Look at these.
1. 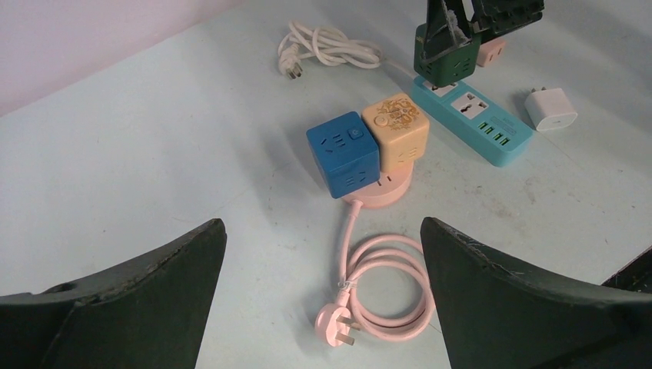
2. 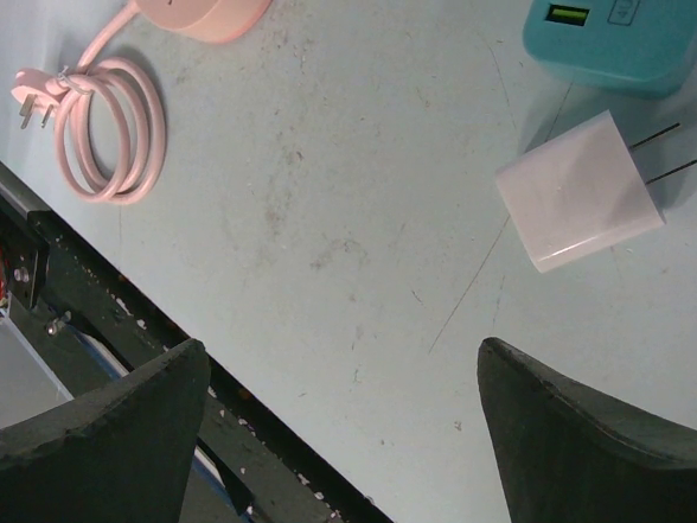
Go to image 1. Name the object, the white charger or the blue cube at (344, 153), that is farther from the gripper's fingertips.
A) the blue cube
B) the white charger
B

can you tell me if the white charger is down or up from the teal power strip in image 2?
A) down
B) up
A

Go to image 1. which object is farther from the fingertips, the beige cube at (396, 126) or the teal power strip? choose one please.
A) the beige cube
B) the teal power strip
B

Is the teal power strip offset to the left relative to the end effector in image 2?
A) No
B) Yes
A

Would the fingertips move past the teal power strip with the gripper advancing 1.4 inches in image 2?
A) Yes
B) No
B

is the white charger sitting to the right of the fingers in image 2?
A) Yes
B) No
A

